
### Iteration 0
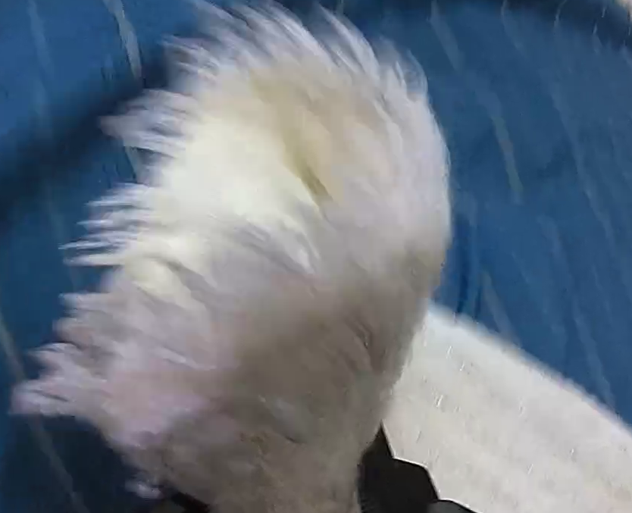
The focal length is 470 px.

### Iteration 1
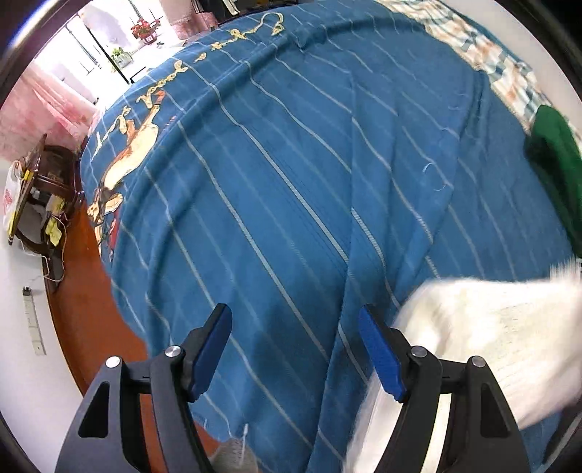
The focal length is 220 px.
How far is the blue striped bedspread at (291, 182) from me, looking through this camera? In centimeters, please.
21.9 cm.
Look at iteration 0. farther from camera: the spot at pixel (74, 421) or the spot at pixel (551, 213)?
The spot at pixel (551, 213).
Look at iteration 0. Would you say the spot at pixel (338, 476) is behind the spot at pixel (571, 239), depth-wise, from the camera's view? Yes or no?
No.
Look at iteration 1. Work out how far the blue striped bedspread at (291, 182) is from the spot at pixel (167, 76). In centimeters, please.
32.3 cm.
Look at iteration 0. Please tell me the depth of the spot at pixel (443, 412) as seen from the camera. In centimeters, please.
14.8 cm.
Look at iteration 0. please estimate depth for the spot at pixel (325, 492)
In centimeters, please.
9.2 cm.
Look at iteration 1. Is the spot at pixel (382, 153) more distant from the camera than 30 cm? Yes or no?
No.
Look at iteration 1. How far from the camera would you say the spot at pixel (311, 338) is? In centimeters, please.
18.7 cm.
